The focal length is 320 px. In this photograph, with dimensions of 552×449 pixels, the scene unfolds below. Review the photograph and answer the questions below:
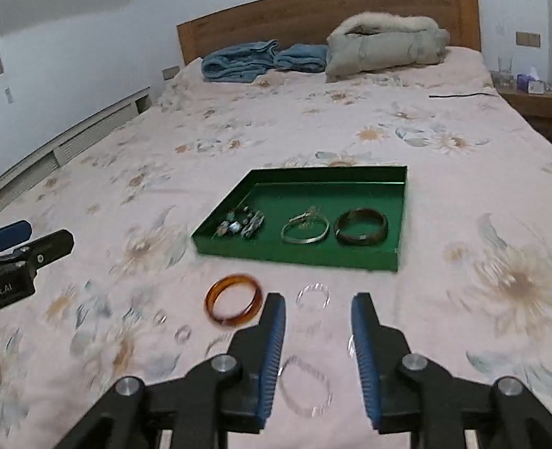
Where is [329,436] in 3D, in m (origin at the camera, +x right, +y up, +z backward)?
(0.039, -0.181, -0.230)

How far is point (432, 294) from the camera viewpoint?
319 mm

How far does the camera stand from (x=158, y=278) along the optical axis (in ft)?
1.505

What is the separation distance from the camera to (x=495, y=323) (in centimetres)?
25.9

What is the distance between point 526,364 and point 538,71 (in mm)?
1938

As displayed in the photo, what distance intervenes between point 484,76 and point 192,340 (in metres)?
1.339

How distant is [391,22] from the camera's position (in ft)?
3.802

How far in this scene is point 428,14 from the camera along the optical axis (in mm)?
1300

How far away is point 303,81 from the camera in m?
1.399

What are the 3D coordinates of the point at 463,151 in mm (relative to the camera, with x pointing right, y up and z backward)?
(384, 151, -574)

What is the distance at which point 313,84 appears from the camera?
4.330ft

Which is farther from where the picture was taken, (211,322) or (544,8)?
(544,8)

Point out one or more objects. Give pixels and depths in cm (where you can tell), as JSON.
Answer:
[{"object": "shallow green rectangular tray", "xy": [377, 263], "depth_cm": 36.7}, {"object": "dark beaded bracelet", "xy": [239, 224]}, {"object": "broad dark brown bangle", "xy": [361, 226]}, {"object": "thin silver bangle", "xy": [304, 228]}, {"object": "pink floral bedspread", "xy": [507, 189], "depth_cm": 42.9}]

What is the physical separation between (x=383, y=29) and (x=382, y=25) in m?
0.022

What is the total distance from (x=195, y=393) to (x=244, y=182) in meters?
0.553

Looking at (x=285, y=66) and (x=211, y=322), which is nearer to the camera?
(x=211, y=322)

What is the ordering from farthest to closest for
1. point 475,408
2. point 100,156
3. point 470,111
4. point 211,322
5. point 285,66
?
point 285,66
point 100,156
point 470,111
point 211,322
point 475,408

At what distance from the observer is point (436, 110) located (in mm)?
802
